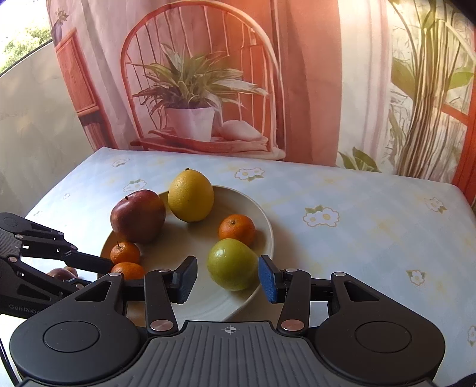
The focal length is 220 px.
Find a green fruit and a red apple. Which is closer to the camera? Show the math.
Green fruit: pixel (232, 263), depth ≈ 17.5 cm
Red apple: pixel (137, 218), depth ≈ 22.5 cm
Comparison: 17.5 < 22.5
Closer to the camera: green fruit
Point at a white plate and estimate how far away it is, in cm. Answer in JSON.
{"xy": [208, 302], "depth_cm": 19.3}
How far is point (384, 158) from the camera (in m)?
0.358
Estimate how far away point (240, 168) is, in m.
0.359
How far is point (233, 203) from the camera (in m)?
0.267
